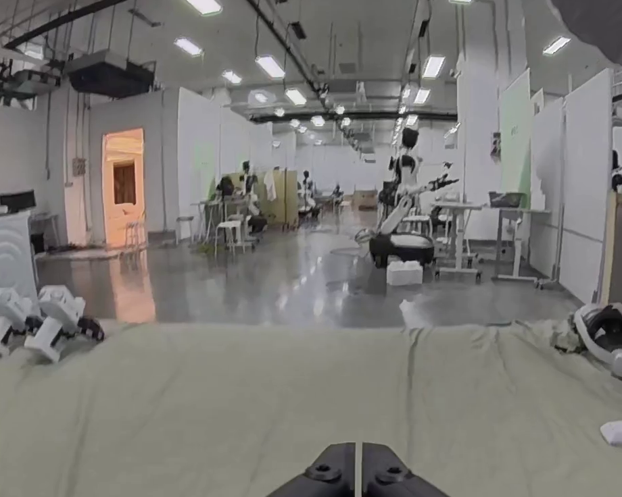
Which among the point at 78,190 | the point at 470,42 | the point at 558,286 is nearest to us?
the point at 558,286

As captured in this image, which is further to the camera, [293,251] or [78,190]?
[78,190]

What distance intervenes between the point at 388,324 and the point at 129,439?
7.093 ft

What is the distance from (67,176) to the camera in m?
6.543

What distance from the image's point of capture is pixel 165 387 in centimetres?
69.3

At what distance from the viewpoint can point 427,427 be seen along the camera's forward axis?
52.9cm

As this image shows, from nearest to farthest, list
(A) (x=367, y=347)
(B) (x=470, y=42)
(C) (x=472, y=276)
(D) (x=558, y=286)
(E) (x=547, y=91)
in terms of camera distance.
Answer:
(A) (x=367, y=347) → (D) (x=558, y=286) → (C) (x=472, y=276) → (B) (x=470, y=42) → (E) (x=547, y=91)

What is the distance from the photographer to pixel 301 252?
537.8 cm

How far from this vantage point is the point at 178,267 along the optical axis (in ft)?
16.096

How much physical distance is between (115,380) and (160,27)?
7.710m

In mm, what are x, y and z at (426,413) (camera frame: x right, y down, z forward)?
(185, 268, 567)

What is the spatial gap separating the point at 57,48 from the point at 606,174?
8.518m

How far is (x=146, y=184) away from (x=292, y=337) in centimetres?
698.9

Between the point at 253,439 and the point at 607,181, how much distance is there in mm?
2656

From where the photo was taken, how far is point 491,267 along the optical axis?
4027 mm

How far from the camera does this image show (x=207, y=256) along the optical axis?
5434 mm

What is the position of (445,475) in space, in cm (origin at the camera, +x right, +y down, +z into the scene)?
(16.9, 29.1, 41.5)

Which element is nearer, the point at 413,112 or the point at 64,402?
the point at 64,402

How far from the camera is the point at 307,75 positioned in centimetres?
750.1

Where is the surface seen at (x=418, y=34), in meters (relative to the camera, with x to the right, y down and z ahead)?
(1.892, -4.096, 6.395)

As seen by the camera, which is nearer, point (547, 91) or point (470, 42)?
point (470, 42)

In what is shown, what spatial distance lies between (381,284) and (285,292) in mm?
901

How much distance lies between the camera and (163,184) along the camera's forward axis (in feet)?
22.882
